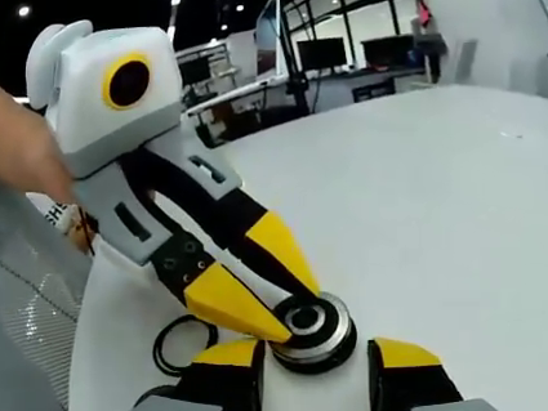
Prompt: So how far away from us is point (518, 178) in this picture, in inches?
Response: 7.7 in

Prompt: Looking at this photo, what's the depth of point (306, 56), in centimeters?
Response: 234.5 cm

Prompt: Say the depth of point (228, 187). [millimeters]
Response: 142 mm

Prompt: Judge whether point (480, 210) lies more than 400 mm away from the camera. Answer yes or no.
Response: no

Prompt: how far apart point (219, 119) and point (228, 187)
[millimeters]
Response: 3875 mm

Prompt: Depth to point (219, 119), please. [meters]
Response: 3.737 m

